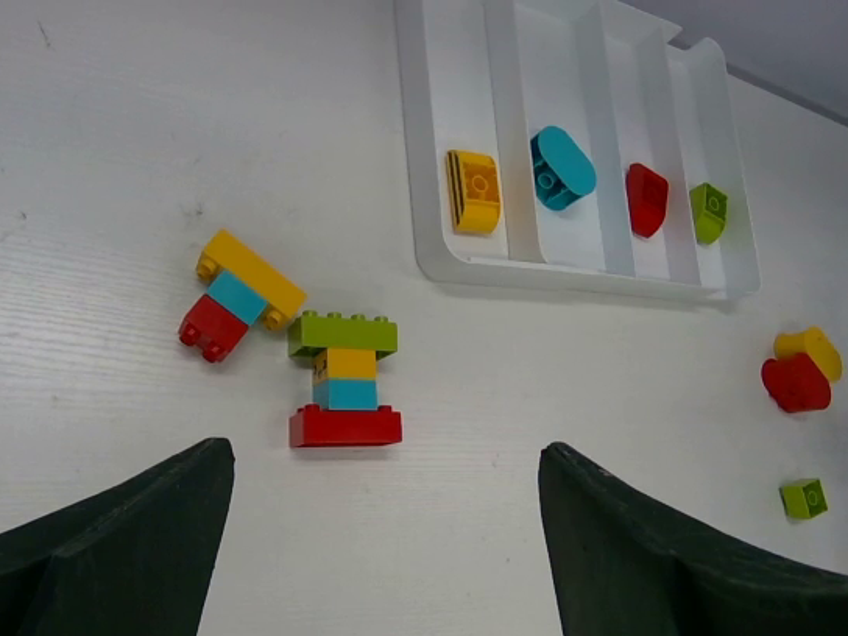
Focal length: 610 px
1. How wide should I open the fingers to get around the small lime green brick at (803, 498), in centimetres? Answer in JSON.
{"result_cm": 3.7}
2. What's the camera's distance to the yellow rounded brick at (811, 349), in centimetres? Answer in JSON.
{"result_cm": 58.3}
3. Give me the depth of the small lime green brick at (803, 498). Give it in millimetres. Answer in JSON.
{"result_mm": 556}
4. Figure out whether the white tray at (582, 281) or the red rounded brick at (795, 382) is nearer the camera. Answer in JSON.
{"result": "white tray"}
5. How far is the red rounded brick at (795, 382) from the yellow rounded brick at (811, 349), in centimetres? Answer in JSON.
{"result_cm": 3.9}
